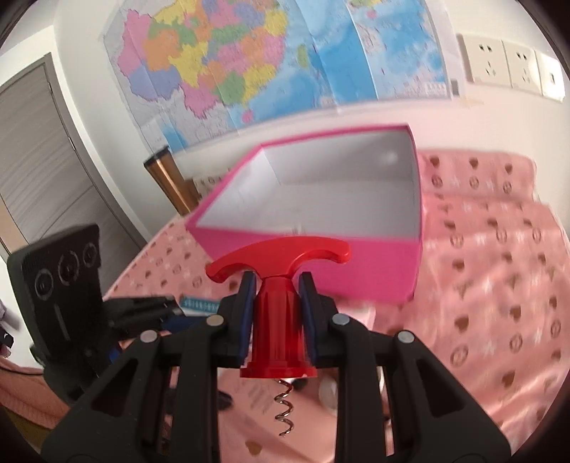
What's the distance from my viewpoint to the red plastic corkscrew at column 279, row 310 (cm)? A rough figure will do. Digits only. 10
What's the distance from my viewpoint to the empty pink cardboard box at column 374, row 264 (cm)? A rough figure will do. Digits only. 17
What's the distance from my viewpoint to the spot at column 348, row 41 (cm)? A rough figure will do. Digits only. 24
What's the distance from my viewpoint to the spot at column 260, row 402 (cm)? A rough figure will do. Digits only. 15
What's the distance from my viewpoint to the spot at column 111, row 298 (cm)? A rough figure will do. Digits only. 16
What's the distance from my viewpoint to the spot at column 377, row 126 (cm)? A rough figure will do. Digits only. 30
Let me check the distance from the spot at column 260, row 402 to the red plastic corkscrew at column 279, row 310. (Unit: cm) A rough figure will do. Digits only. 13
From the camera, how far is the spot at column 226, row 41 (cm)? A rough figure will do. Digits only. 32
